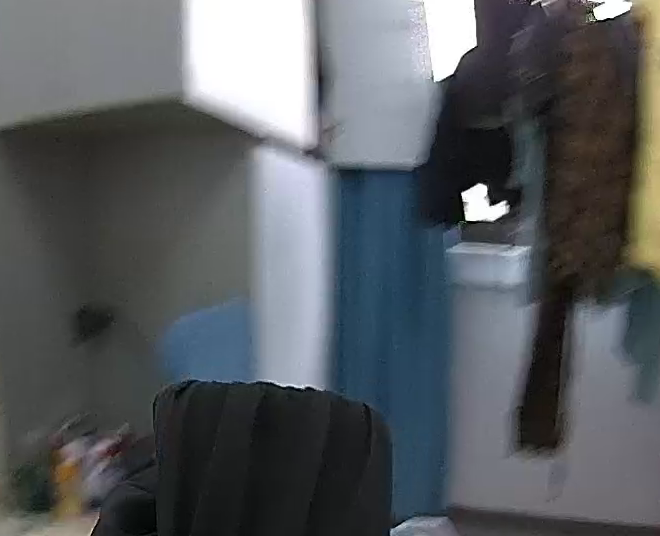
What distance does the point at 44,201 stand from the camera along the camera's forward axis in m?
1.213

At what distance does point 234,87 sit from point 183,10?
225mm

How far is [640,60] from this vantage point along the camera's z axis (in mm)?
1024

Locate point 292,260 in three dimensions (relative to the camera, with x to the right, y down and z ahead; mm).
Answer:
(-94, -19, 1560)

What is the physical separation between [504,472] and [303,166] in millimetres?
1251

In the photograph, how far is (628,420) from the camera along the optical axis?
194.4cm

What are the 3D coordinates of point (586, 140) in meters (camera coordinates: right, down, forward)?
(0.443, -0.231, 0.977)

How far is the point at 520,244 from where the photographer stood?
6.473 ft

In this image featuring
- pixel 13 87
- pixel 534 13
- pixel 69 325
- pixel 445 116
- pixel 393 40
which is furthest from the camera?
pixel 393 40

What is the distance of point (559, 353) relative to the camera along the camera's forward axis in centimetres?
122.7

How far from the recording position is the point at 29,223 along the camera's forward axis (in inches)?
45.97

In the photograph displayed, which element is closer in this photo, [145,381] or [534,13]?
[534,13]

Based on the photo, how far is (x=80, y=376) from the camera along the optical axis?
52.54 inches

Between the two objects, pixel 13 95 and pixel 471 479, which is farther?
pixel 471 479

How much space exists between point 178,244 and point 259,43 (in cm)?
48.0

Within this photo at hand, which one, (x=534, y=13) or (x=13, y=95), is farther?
(x=534, y=13)

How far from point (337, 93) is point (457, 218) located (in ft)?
1.899

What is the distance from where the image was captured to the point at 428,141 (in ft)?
5.336

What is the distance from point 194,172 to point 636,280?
3.660 ft

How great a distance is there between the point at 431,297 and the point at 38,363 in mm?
1233

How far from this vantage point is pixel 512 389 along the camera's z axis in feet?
6.609

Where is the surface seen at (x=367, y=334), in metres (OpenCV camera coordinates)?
(0.121, 0.210, 1.969)

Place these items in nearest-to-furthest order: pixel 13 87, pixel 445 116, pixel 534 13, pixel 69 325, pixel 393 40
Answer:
pixel 13 87 → pixel 534 13 → pixel 69 325 → pixel 445 116 → pixel 393 40
